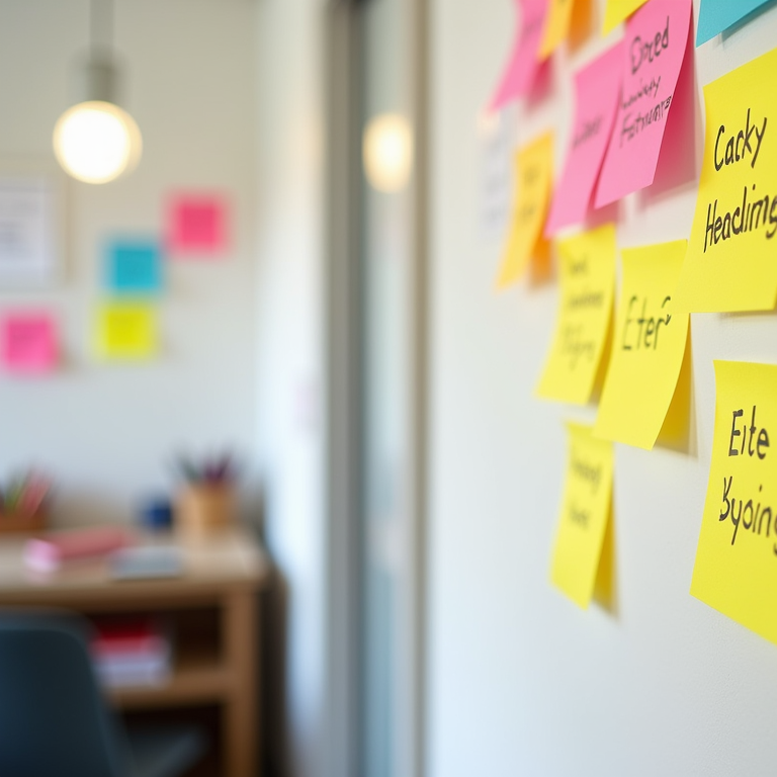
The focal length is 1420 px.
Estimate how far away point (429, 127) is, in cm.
77.8
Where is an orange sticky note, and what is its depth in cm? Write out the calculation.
Position in the image: (527, 209)
Opposite edges: (513, 282), (546, 133)
Apparent size = √((546 - 513)² + (282 - 133)²) = 153 px
True size ≈ 7.0 cm
Distance from the camera = focal length · true size / apparent size = 1420 · 7.0 / 153 = 65.0 cm
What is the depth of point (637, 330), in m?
0.56
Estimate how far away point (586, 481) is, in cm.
60.3
